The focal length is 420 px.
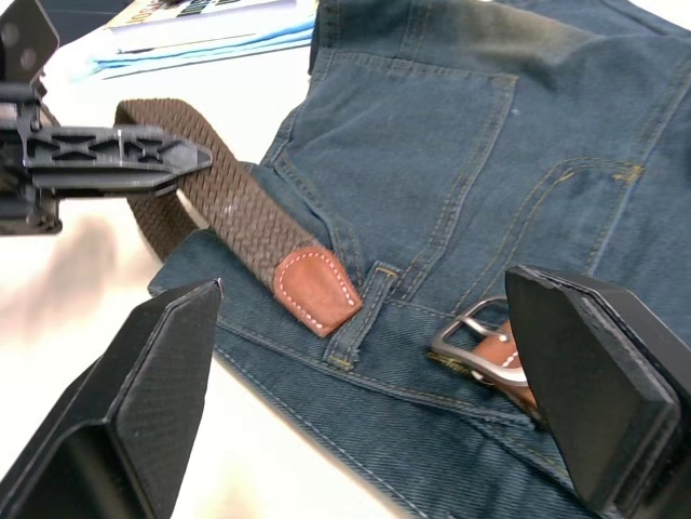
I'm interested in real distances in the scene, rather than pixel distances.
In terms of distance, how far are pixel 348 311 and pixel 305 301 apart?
0.021 metres

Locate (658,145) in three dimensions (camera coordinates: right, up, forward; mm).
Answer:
(171, 58, 224)

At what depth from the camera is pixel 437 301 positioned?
19.5cm

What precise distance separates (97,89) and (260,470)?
0.498 m

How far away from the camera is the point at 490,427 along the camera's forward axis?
15.1 cm

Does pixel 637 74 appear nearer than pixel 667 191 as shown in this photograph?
No

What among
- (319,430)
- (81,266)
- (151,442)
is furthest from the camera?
(81,266)

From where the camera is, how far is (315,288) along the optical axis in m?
0.196

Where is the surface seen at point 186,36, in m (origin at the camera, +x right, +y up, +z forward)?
(-0.188, 0.262, 0.505)

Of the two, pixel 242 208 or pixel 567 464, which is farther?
pixel 242 208

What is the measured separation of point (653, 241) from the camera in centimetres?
18.5

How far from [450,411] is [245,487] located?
8.8cm

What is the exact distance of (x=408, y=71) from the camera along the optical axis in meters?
0.328

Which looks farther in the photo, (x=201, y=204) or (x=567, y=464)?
(x=201, y=204)

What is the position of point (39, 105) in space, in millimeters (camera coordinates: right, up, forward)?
(-132, 65, 183)

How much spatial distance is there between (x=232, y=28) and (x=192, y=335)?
500 millimetres

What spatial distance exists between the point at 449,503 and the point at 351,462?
0.038 metres

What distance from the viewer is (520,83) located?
299mm

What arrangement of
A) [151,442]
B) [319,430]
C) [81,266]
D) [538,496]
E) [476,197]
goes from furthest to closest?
[81,266] → [476,197] → [319,430] → [538,496] → [151,442]

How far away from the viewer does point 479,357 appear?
160 mm

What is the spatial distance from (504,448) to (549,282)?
0.293 feet

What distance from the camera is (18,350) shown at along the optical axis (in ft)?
0.837

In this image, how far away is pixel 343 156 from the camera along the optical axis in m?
0.296
